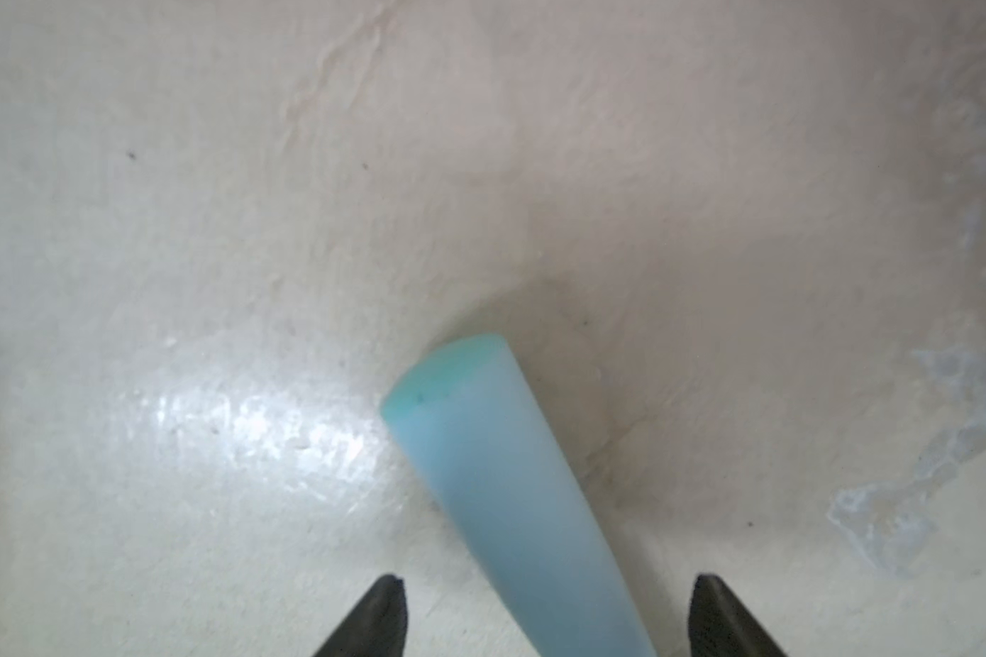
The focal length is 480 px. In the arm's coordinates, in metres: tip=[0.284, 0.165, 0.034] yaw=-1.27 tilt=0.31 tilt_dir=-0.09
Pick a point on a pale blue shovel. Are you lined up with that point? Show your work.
Pale blue shovel: pixel (501, 482)
Going straight down, the gripper lands at: (550, 615)
Gap right in the image ≈ -0.009 m
Gap up in the image ≈ 0.029 m
Image right, in the arm's axes = (cos(yaw), sin(yaw)) = (cos(-1.27), sin(-1.27)) = (0.296, -0.955)
Image up, in the arm's axes = (-sin(yaw), cos(yaw)) = (0.955, 0.296)
Move = gap right * image right + gap up * image up = -0.009 * (0.296, -0.955) + 0.029 * (0.955, 0.296) = (0.025, 0.017) m
Target = tip + move = (0.284, 0.165) + (0.025, 0.017) = (0.309, 0.182) m
Distance to move = sqrt(0.025^2 + 0.017^2) = 0.030 m
Lined up (within 0.02 m)? 0.030 >= 0.02, so no
